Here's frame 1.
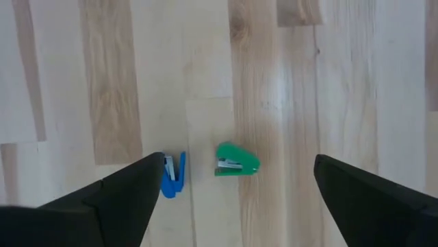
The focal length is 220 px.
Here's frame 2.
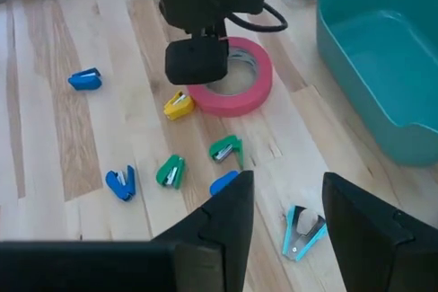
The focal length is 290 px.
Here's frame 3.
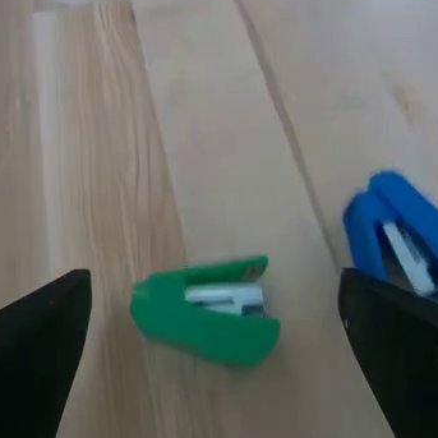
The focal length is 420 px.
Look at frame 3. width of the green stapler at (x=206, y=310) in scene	3.3 centimeters
